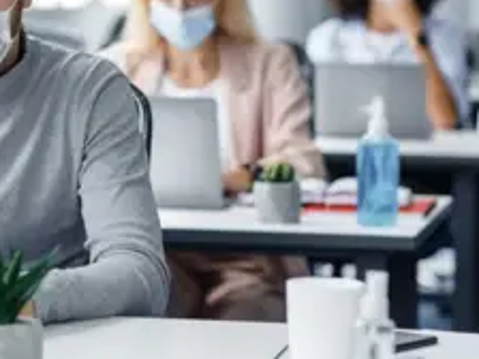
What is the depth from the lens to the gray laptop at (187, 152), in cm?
357.4
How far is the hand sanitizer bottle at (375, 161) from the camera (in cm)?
336.7
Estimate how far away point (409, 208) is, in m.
3.582
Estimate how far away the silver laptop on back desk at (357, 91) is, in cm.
502.7
